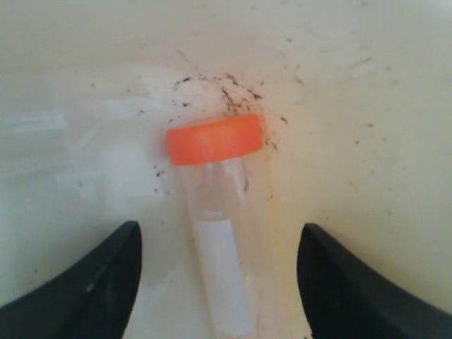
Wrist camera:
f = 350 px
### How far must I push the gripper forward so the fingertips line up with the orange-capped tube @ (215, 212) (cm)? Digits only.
2.0

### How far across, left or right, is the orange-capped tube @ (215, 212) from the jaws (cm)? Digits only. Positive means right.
-0.3

